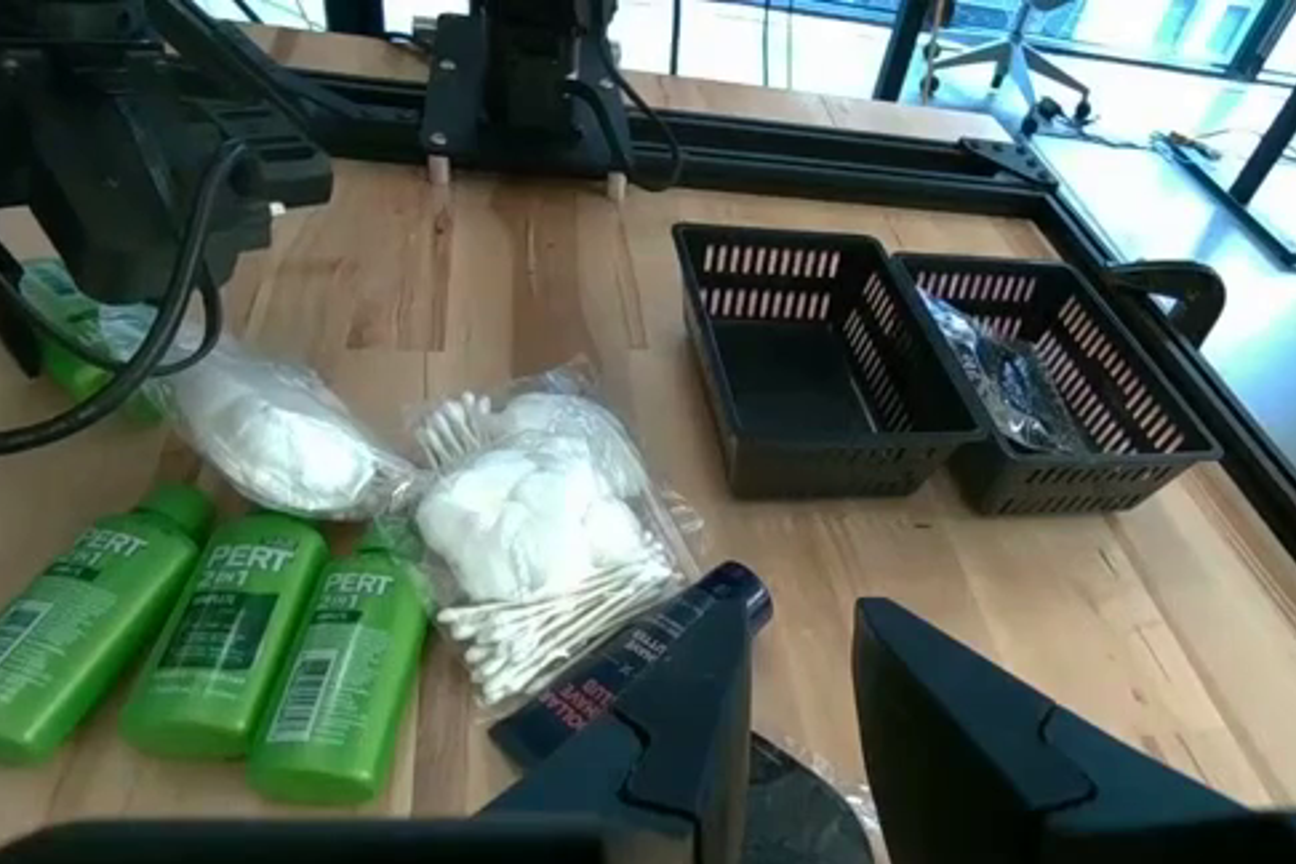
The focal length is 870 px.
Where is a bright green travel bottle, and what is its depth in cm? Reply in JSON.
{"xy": [321, 758], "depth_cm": 24.3}
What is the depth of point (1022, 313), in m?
0.491
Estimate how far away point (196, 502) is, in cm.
30.2
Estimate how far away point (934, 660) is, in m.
0.085
